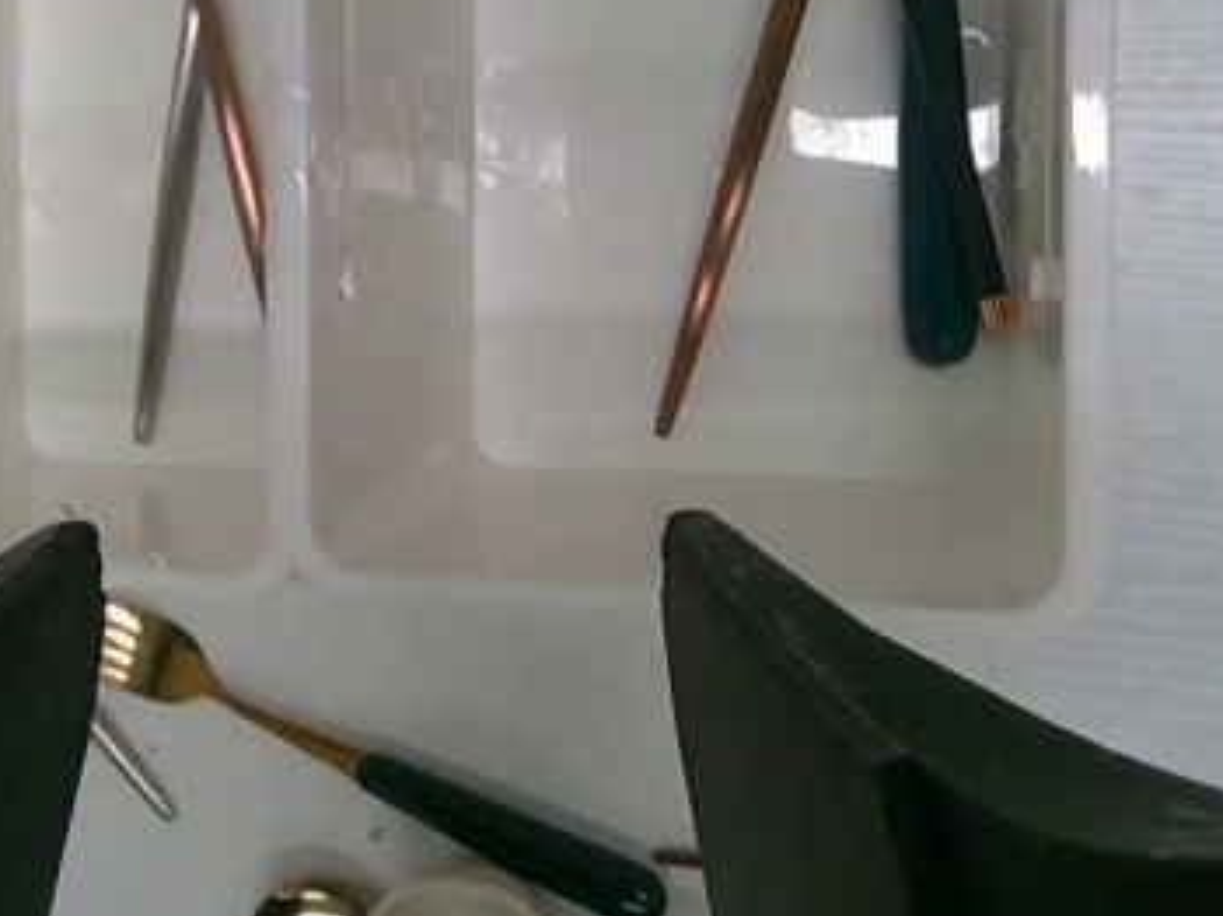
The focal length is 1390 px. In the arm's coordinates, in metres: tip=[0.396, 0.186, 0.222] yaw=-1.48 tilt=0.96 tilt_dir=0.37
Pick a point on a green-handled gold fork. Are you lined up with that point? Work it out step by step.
Green-handled gold fork: at (424, 795)
Where the gripper would land, going straight down: (700, 467)
Offset right in the image ~ -0.072 m
Offset up in the image ~ -0.084 m
Image right, in the arm's axes = (cos(yaw), sin(yaw)) = (cos(-1.48), sin(-1.48)) = (0.091, -0.996)
Image up, in the arm's axes = (-sin(yaw), cos(yaw)) = (0.996, 0.091)
Move = offset right * image right + offset up * image up = -0.072 * (0.091, -0.996) + (-0.084) * (0.996, 0.091) = (-0.090, 0.064) m
New position = tip + move = (0.396, 0.186) + (-0.090, 0.064) = (0.306, 0.250) m
Length of the move = sqrt((-0.090)**2 + 0.064**2) = 0.110 m
Lined up (within 0.02 m)? 0.110 >= 0.02, so no
